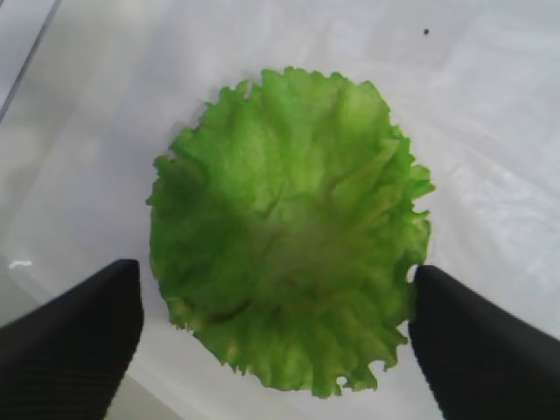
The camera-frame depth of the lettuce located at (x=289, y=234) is 160 mm.
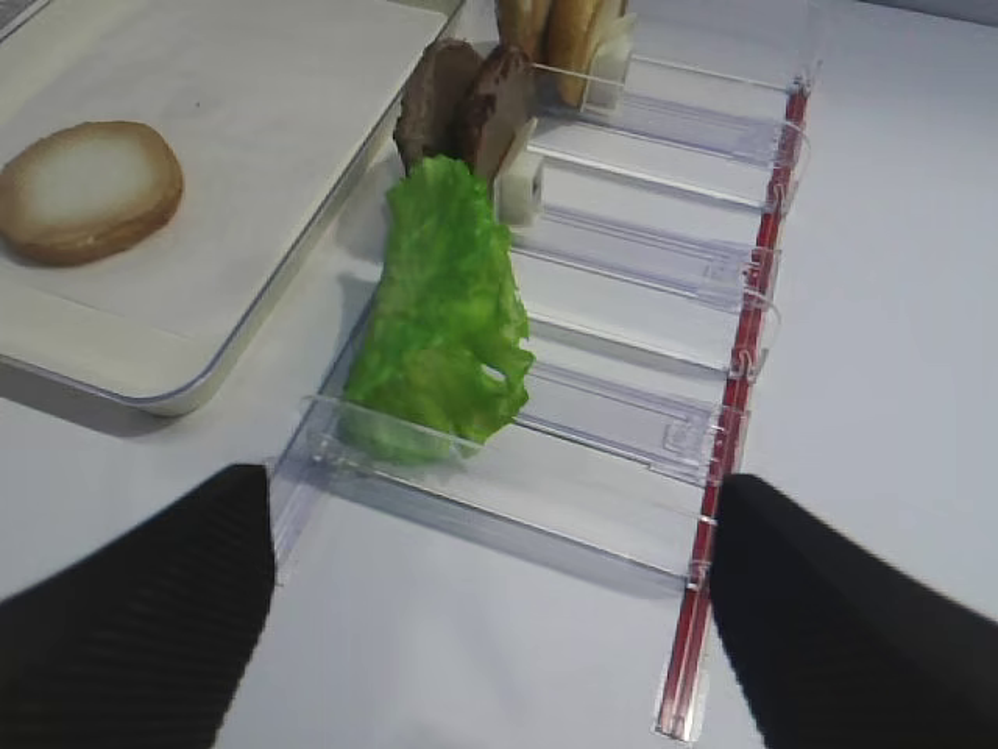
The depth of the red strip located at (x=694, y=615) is 299 mm.
